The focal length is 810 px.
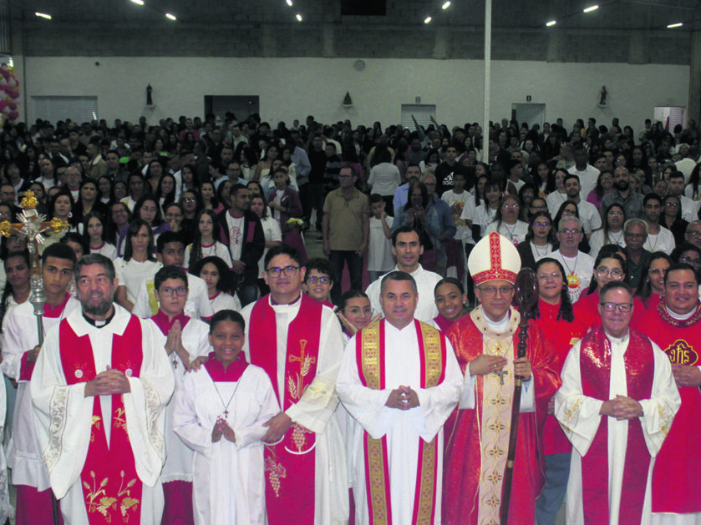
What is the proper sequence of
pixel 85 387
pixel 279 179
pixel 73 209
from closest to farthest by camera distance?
pixel 85 387 → pixel 73 209 → pixel 279 179

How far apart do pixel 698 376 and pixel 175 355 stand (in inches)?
98.8

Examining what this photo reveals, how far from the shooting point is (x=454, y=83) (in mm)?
24705

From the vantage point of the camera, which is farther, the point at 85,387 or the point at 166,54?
the point at 166,54

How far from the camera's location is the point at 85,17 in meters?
24.2

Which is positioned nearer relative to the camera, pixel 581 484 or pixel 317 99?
pixel 581 484

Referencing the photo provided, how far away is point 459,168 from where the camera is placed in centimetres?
939

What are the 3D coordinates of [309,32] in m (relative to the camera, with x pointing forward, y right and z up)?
(24.57, -1.25, 7.04)

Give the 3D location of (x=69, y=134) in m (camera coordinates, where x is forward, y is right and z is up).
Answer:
(14.88, -5.15, 2.35)

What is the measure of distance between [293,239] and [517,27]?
19.0 meters

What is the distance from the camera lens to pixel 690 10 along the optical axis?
2338 cm

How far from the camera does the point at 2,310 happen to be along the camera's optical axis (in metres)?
4.51

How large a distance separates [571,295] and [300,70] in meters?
20.3

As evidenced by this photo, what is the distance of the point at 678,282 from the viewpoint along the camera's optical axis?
3820mm

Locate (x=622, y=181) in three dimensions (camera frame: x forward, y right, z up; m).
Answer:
(7.88, 2.68, 0.80)

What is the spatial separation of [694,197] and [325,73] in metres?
16.9

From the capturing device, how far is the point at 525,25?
80.6 feet

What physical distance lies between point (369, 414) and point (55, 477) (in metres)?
1.42

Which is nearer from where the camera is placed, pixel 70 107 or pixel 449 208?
pixel 449 208

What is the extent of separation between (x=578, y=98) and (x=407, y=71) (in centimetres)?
542

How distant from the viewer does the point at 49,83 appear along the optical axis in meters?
24.5

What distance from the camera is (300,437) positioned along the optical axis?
388 centimetres

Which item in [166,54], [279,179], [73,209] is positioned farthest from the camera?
[166,54]
